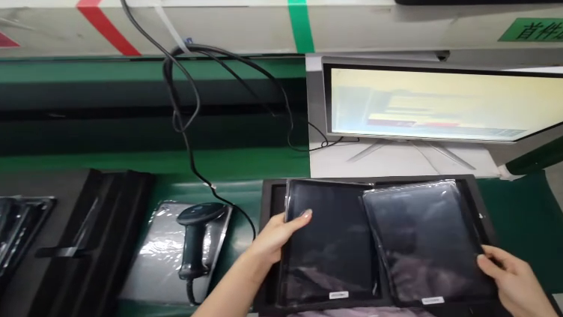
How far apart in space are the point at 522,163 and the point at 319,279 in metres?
0.567

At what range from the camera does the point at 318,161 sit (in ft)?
1.963

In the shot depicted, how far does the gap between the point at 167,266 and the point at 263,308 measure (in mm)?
240

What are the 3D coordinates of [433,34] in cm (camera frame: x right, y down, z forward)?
(13.9, -15.0, 20.2)

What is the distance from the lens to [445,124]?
1.346ft

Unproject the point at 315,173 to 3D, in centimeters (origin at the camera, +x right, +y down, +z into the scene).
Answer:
(8.7, 4.8, 58.4)

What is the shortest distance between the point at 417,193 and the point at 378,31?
31.0 centimetres

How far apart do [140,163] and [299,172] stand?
367 mm

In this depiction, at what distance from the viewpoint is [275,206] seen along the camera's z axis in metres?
0.482

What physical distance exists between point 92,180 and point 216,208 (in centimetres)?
24.6

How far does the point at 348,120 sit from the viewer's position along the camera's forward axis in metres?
0.470

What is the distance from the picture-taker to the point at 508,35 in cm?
19.0

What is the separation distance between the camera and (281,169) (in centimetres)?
59.8

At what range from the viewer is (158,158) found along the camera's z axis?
2.093 feet

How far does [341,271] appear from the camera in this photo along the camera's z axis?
0.501 m

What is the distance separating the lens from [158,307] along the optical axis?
49.7 cm

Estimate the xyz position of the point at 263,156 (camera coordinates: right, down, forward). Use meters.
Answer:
(-0.037, -0.006, 0.592)

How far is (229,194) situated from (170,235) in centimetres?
16.0
